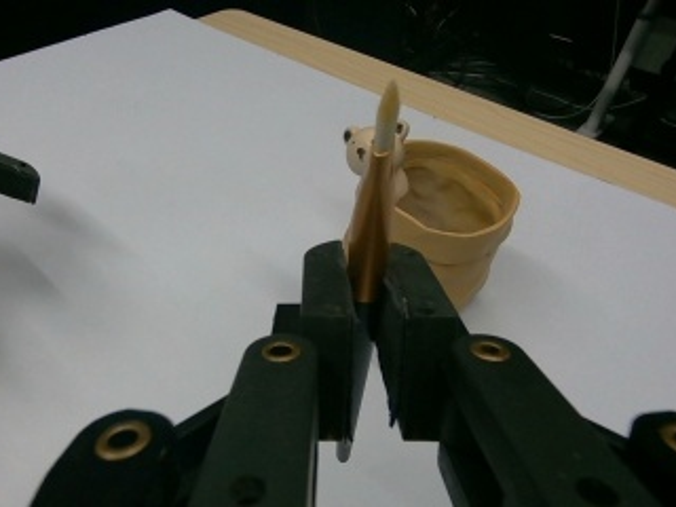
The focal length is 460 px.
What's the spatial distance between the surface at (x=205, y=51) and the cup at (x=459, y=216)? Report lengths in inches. Best guess: 14.8 inches.
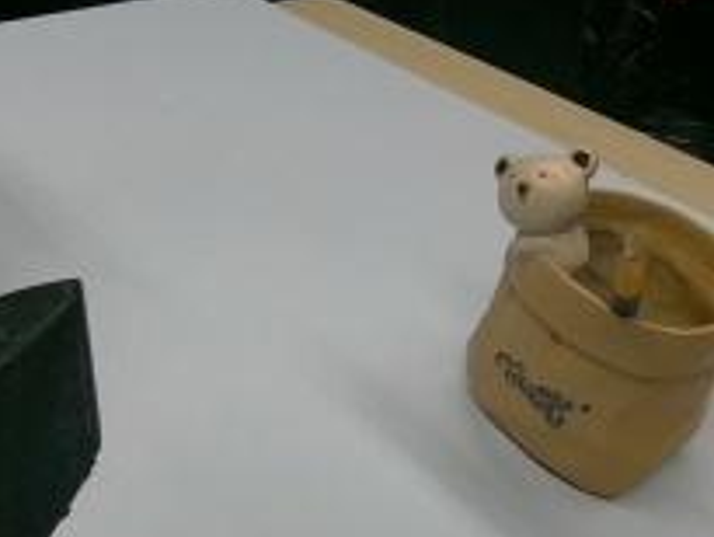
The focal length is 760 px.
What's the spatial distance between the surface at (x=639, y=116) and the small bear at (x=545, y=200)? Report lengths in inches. Best guess: 75.5 inches.
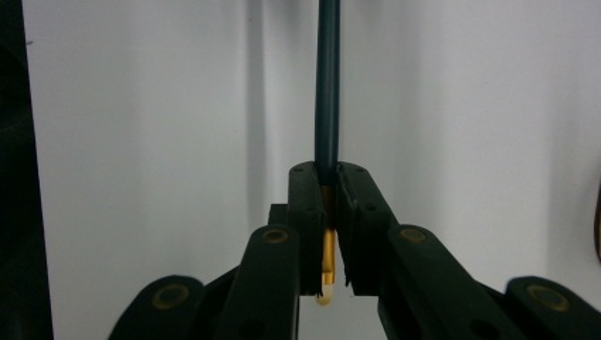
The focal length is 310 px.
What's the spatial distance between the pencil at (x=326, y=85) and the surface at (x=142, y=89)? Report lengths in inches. Best guess: 3.7 inches.
